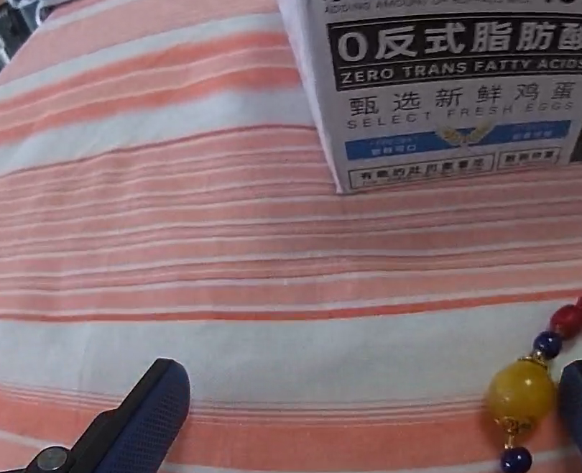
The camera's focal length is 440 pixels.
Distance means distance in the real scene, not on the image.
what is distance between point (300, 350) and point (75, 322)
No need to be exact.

About 8 centimeters

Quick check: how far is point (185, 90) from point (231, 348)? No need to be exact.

About 14 centimeters

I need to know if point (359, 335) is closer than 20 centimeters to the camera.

Yes

